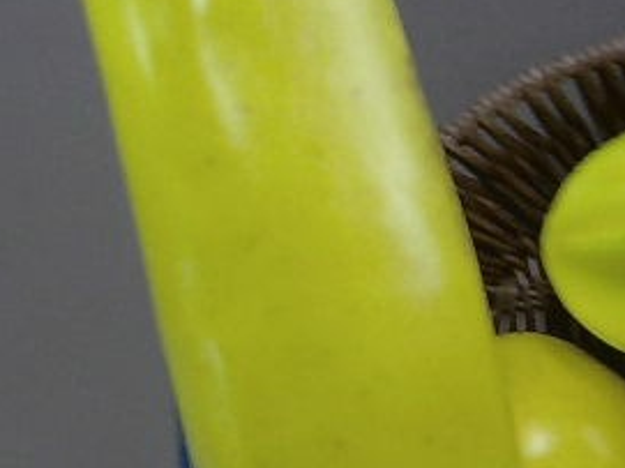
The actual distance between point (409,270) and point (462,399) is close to 1.6 centimetres.
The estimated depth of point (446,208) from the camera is 13.7 centimetres.
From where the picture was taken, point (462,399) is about 12.9 centimetres away.
